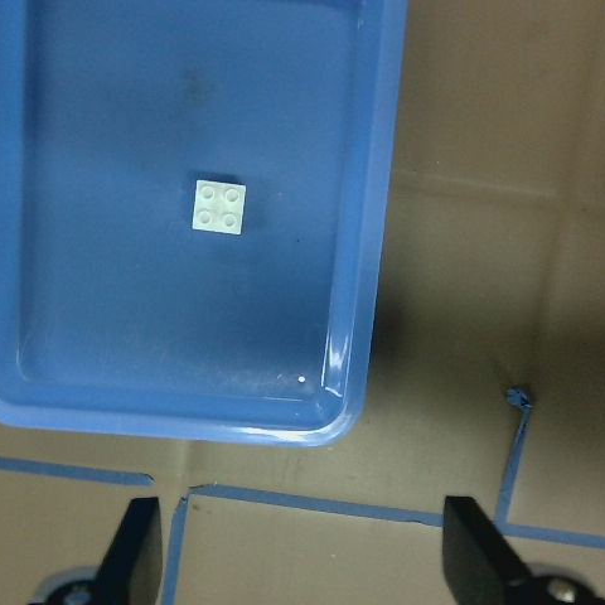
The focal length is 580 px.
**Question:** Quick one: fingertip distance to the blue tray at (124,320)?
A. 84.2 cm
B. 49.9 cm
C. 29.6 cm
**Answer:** C. 29.6 cm

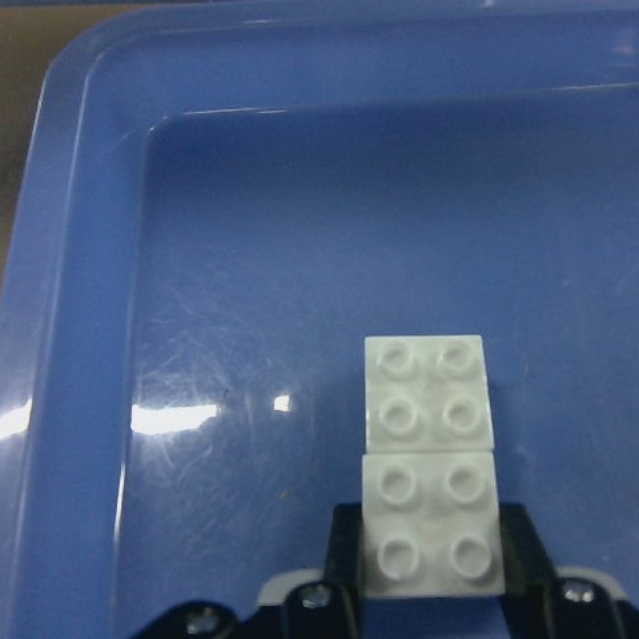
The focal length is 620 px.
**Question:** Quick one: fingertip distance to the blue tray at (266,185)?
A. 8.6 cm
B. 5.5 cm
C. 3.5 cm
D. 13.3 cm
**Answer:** D. 13.3 cm

